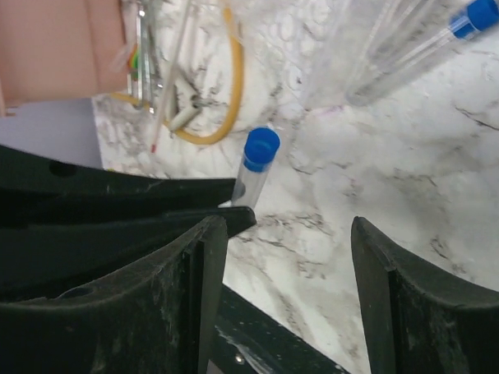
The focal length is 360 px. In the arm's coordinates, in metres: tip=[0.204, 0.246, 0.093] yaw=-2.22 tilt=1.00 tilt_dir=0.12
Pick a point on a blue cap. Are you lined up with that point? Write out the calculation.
Blue cap: at (263, 143)
Going straight down, the gripper lands at: (395, 189)
Error right in the picture ≈ -0.005 m
Error up in the picture ≈ 0.034 m
Picture right, in the arm's axes = (cos(yaw), sin(yaw)) = (cos(-2.22), sin(-2.22)) = (-0.605, -0.797)
Picture up, in the arm's axes = (-sin(yaw), cos(yaw)) = (0.797, -0.605)
Move = error right × picture right + error up × picture up = -0.005 × (-0.605, -0.797) + 0.034 × (0.797, -0.605) = (0.030, -0.017) m
Goal = tip + move = (0.204, 0.246) + (0.030, -0.017) = (0.234, 0.229) m
Length of the move = √(0.030² + (-0.017)²) = 0.034 m
Lined up (within 0.02 m)? 0.034 ≥ 0.02, so no
